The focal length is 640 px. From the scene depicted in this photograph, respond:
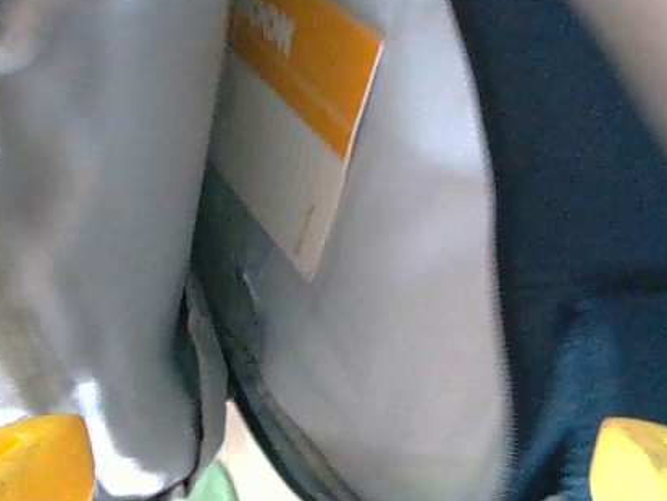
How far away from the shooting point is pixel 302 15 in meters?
0.289

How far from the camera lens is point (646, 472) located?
0.263 feet

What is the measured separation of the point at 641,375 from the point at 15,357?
19.3 centimetres

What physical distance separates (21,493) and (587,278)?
14.8 centimetres

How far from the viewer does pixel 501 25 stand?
0.185 metres

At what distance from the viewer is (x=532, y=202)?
178mm

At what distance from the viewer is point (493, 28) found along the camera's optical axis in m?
0.185

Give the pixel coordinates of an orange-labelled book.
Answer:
(297, 76)

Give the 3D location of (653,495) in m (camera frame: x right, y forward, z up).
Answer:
(0.040, 0.079, -0.030)

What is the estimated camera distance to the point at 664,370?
7.43 inches

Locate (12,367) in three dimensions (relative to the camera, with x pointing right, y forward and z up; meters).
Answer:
(-0.103, 0.205, -0.038)

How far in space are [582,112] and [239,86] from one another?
197mm

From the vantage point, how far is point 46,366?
21.4cm

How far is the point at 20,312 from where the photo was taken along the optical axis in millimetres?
207

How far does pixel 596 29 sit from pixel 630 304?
4.16 inches
